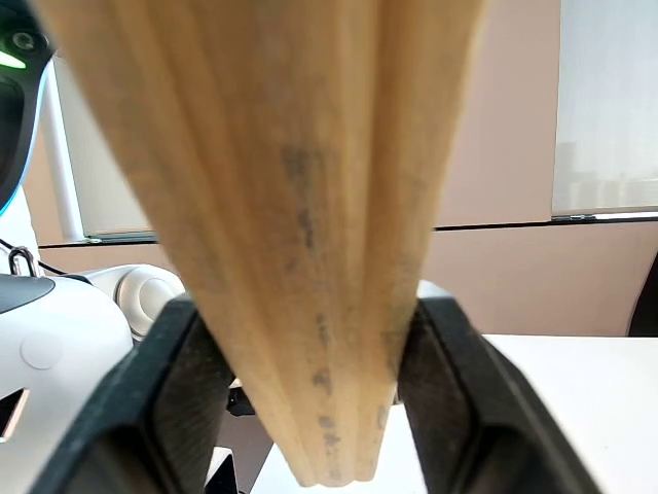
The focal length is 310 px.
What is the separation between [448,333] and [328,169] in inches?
1.67

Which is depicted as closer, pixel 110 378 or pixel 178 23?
pixel 178 23

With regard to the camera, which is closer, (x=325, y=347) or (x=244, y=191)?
(x=244, y=191)

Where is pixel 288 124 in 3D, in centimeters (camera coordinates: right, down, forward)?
(-0.5, -1.8, 4.0)

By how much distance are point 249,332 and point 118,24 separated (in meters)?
0.051

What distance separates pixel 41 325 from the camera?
0.517ft

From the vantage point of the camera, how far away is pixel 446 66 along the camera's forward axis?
3.8 cm

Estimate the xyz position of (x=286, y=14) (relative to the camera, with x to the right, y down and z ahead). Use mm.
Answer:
(-4, -26, 33)

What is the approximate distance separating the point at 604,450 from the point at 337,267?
1.870ft

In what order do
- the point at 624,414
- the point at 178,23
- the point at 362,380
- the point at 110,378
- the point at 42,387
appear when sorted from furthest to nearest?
the point at 624,414, the point at 42,387, the point at 362,380, the point at 110,378, the point at 178,23

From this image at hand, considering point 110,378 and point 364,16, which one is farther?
point 110,378

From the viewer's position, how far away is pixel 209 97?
0.125 feet

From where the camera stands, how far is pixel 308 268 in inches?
2.16

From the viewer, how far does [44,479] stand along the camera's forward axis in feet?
0.145

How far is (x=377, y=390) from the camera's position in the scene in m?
0.084

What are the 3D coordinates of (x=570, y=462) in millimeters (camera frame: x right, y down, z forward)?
(35, 28, 44)

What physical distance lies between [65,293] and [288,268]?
0.641 feet

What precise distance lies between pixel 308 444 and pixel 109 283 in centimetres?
22.3

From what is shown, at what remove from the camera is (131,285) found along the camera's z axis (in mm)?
258

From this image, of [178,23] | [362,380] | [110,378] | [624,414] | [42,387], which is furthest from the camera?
[624,414]

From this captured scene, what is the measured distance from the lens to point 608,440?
425 millimetres

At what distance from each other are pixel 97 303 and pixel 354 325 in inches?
7.94

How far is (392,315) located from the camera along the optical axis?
6.5cm
